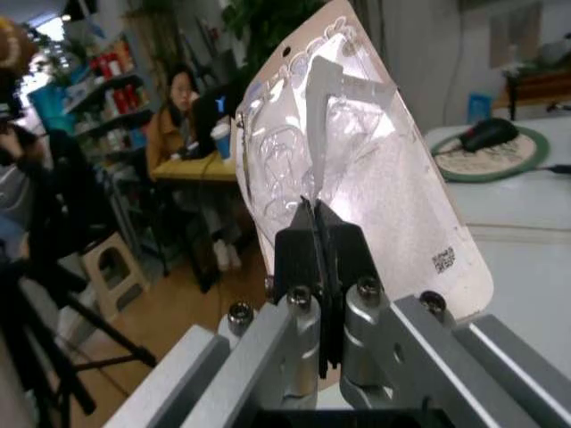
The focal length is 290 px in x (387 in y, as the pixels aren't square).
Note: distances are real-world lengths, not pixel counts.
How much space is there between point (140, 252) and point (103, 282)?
26.04 inches

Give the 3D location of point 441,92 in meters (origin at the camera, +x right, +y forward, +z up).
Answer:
(1.197, 2.182, 0.694)

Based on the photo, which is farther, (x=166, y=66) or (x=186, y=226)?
(x=166, y=66)

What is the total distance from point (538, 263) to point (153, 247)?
2864 mm

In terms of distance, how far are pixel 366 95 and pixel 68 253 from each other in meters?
2.414

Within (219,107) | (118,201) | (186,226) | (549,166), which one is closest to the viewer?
(549,166)

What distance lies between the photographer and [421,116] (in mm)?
2345

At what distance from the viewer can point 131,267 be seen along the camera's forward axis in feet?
7.640

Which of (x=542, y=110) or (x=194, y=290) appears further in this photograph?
(x=194, y=290)

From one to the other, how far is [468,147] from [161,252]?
2.260 meters

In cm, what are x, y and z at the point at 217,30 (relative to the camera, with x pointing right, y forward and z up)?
(-72.0, 311.0, 148.7)

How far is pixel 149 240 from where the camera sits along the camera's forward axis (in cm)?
278.2

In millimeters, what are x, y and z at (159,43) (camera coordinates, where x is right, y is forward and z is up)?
(-1294, 2977, 1329)

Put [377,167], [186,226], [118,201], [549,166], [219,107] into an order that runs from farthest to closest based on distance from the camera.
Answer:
[118,201]
[186,226]
[219,107]
[549,166]
[377,167]

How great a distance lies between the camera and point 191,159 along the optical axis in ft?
5.425

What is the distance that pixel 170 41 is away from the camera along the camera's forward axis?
306.0cm

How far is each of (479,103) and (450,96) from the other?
1.004 feet

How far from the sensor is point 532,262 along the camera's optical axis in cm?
36.7

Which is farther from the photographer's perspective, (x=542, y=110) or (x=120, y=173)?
(x=120, y=173)

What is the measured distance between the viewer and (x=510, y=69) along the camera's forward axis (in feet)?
4.696

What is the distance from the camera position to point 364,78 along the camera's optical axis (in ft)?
0.579

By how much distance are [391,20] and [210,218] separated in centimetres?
178.4

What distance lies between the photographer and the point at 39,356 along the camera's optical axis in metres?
0.799
